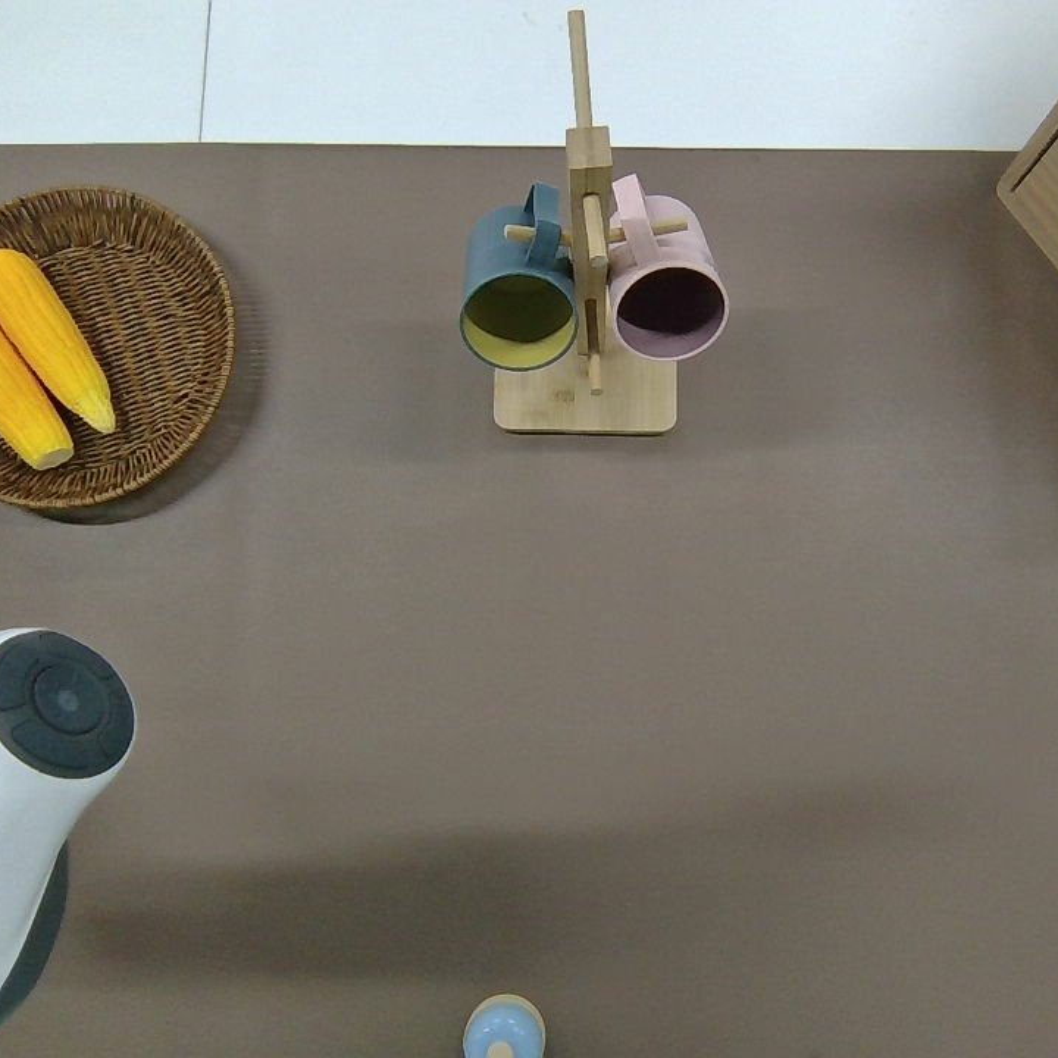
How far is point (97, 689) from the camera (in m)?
0.44
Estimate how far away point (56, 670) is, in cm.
43.1
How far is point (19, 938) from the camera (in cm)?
41.1
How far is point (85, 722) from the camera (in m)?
0.43
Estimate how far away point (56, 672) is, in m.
0.43
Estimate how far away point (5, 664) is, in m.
0.41
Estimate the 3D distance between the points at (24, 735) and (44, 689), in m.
0.02
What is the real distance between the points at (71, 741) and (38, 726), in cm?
1.4
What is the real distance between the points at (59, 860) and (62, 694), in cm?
7.7
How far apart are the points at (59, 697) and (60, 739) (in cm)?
2.0
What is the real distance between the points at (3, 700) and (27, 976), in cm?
11.5
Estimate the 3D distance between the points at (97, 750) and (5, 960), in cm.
8.5
